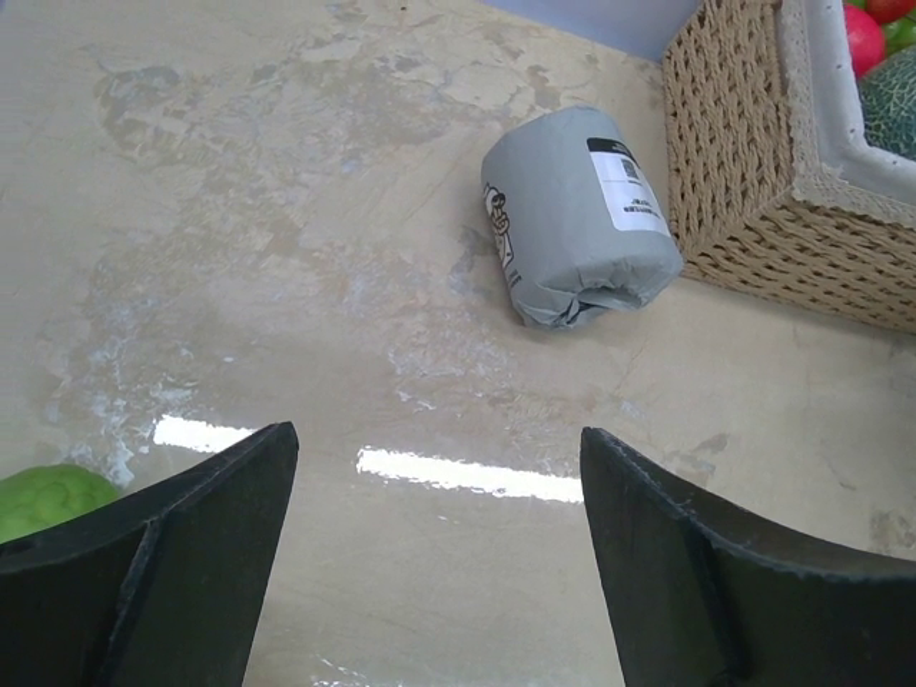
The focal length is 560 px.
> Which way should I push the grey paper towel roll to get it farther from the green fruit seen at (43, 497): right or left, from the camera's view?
right
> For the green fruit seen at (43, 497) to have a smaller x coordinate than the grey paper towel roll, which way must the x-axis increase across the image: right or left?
right
